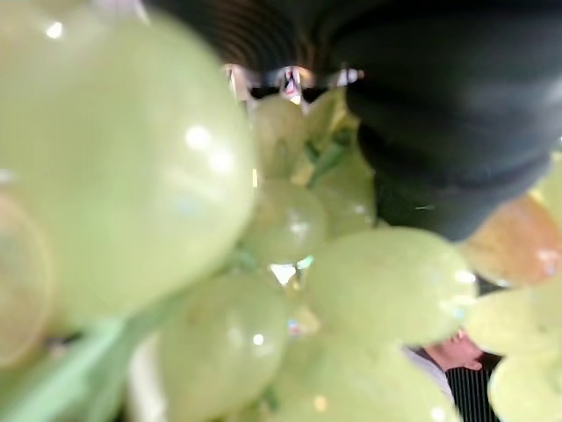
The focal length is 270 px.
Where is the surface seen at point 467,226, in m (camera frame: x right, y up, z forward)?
(0.043, 0.000, 0.066)

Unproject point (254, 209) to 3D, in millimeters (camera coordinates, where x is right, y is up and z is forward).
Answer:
(-9, 5, 72)

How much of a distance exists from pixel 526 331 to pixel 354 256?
65 mm

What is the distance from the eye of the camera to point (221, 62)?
6.6 cm

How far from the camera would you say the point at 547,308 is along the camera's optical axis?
83 millimetres

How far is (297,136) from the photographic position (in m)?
0.079

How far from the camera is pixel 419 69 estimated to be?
0.165ft

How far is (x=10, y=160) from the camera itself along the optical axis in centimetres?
4.6

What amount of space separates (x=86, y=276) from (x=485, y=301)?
110 millimetres

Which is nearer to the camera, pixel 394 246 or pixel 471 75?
pixel 471 75

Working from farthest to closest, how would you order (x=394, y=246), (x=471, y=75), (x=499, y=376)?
(x=499, y=376), (x=394, y=246), (x=471, y=75)

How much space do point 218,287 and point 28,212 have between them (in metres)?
0.037

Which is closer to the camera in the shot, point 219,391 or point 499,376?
point 219,391

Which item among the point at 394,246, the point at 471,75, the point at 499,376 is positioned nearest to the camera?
the point at 471,75

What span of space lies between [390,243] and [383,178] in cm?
1.7

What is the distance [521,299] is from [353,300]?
5.6cm

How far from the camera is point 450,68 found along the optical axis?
0.153 feet

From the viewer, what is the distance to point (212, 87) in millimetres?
61

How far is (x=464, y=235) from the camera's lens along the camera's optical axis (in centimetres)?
6.9

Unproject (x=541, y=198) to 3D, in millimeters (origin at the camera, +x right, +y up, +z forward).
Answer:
(71, 8, 77)

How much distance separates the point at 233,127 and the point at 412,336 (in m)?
0.070

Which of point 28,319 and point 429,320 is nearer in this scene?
point 28,319

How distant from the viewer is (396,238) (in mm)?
70
